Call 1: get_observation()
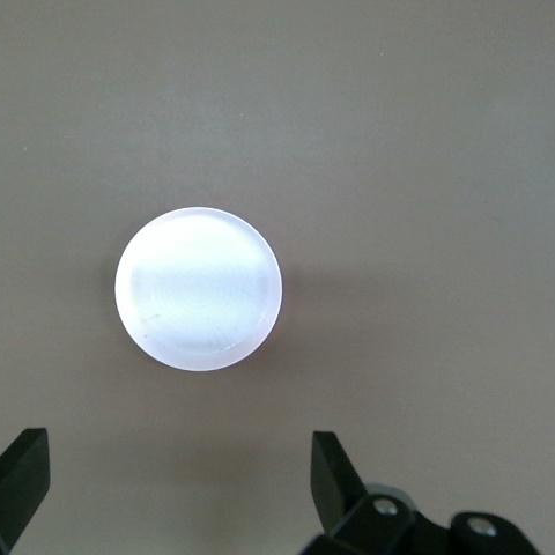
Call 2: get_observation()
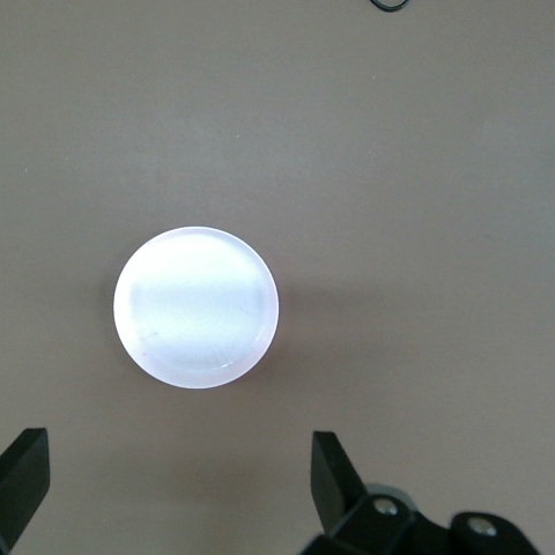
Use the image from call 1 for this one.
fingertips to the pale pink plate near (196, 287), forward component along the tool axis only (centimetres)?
35.0 centimetres.

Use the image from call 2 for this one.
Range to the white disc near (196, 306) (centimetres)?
51.6 centimetres.

